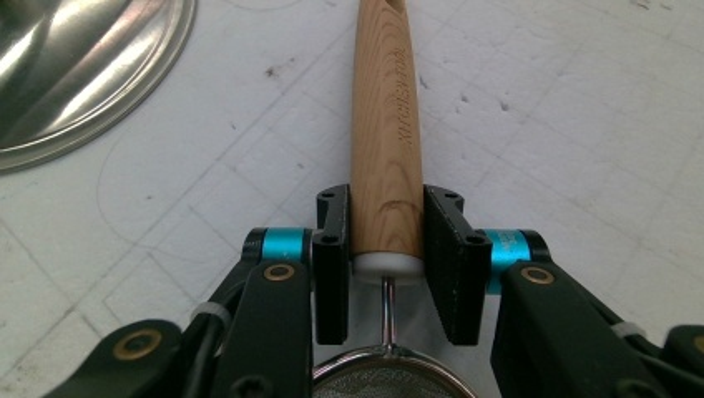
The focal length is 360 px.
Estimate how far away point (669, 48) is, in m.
0.13
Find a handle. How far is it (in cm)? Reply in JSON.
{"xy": [387, 174], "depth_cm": 8.7}
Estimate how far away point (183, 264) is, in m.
0.12
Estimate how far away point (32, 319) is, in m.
0.12
